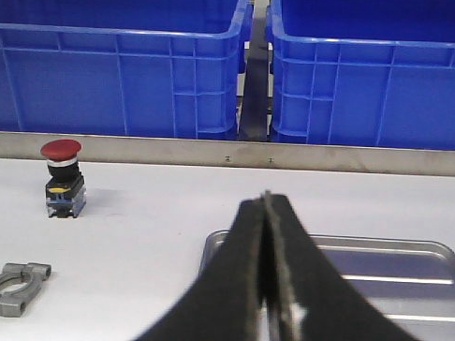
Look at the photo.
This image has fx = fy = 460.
Gripper needs to face the grey tray @ column 414, row 280. What's the shift across and up/down?
A: 5.3 inches left / 8.5 inches down B: 5.3 inches right / 8.5 inches down C: 5.3 inches left / 8.5 inches up D: 5.3 inches right / 8.5 inches up

B: 5.3 inches right / 8.5 inches down

Is the gripper going to be short of the grey tray @ column 414, row 280 even after moving 19 inches in the direction it points?
A: Yes B: No

B: No

